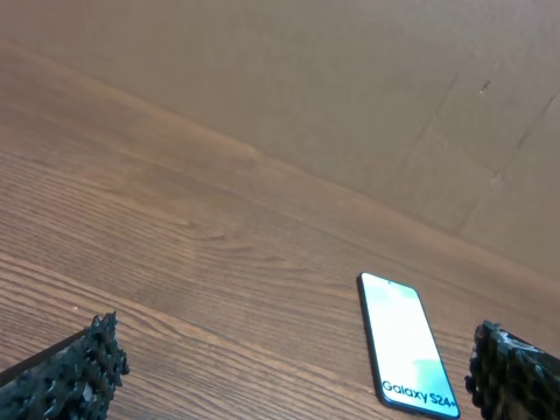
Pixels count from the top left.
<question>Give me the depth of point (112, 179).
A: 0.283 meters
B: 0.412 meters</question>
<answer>B: 0.412 meters</answer>
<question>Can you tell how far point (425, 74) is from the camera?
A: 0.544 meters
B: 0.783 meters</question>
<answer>A: 0.544 meters</answer>
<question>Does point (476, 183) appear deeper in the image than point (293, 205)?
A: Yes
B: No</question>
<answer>A: Yes</answer>
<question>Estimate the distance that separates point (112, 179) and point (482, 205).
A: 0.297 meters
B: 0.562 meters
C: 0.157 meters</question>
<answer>B: 0.562 meters</answer>
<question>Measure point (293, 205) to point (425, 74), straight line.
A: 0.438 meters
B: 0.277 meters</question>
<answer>B: 0.277 meters</answer>
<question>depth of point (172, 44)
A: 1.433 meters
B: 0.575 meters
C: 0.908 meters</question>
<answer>B: 0.575 meters</answer>
